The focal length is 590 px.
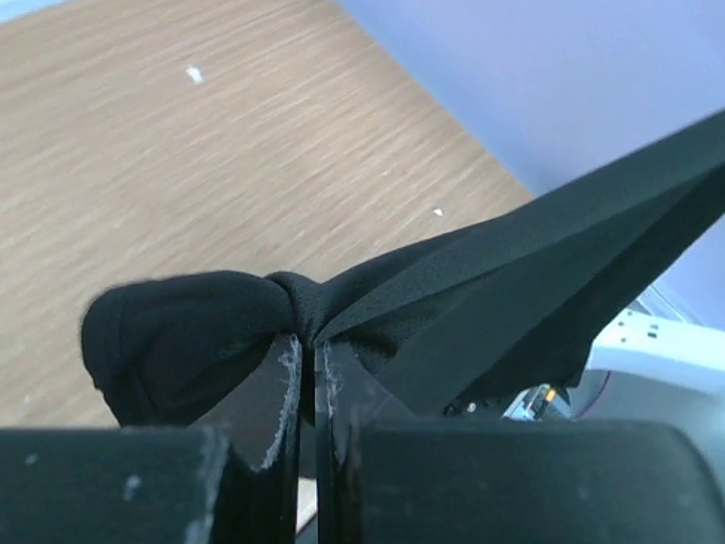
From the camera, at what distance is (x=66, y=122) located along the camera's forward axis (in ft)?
2.20

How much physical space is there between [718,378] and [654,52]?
39.7 centimetres

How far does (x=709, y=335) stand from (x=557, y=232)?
0.51 m

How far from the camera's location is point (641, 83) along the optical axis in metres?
0.75

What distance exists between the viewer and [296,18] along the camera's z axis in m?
0.89

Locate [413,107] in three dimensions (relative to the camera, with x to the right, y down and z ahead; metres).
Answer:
(0.078, -0.252, 0.894)

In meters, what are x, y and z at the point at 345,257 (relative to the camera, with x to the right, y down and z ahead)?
(-0.022, -0.018, 0.731)

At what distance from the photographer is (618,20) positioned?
723 millimetres

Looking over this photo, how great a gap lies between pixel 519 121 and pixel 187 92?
1.602 feet

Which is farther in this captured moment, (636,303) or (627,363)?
(636,303)

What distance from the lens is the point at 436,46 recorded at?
35.93 inches

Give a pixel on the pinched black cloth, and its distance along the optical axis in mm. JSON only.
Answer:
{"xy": [193, 333], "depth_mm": 156}

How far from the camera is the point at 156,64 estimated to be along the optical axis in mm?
755

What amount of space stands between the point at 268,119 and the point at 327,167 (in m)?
0.10

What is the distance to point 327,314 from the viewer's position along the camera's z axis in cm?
14.6

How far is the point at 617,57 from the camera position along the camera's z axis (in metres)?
0.75

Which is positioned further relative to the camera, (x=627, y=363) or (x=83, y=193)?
(x=83, y=193)

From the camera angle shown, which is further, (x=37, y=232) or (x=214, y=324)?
(x=37, y=232)
